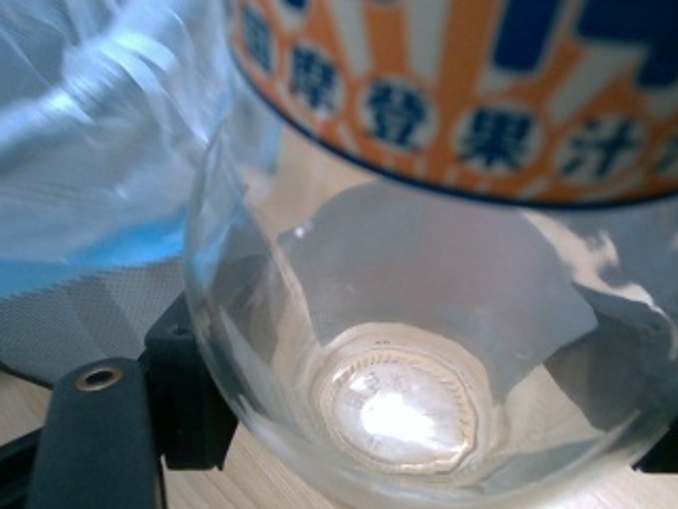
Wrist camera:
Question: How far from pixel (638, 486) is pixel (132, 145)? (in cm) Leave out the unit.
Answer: 36.7

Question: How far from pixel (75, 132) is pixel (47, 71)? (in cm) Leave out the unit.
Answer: 22.6

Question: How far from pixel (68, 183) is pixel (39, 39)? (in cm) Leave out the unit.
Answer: 21.7

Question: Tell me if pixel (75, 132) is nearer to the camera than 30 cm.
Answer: yes

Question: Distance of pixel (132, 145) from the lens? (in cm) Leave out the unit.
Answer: 16.7

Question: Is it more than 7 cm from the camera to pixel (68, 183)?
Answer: yes

